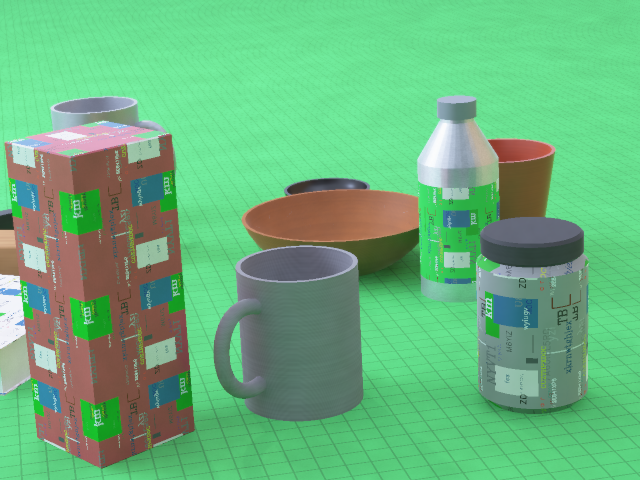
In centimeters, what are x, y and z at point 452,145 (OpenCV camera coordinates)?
(9.9, -7.1, 108.2)

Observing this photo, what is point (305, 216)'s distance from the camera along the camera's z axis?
1267 millimetres

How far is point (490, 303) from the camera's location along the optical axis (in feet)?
2.906

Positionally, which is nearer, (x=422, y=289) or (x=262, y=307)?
(x=262, y=307)

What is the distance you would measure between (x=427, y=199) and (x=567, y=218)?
0.263 m

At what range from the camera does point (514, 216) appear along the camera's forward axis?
1.168m

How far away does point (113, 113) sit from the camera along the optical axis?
51.86 inches

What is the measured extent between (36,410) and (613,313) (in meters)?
0.433

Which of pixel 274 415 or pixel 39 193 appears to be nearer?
pixel 39 193

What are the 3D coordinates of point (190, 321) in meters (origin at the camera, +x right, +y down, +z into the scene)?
(-0.098, 0.062, 1.094)

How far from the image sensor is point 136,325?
0.849m

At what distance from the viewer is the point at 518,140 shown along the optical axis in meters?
1.226

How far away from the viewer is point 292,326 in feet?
2.906

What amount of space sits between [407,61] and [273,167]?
26.59 inches

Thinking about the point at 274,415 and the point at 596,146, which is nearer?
the point at 274,415

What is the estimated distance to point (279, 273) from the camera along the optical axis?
952 mm

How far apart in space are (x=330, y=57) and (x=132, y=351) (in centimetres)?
145.4
